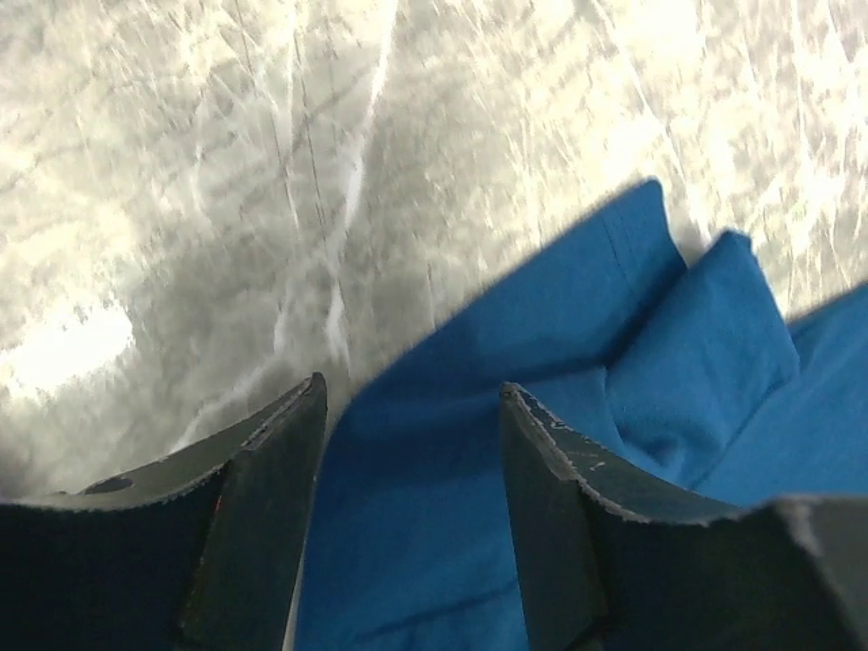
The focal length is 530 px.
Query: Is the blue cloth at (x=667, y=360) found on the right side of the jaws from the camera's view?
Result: Yes
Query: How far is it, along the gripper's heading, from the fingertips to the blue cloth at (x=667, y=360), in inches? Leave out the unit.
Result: 1.0
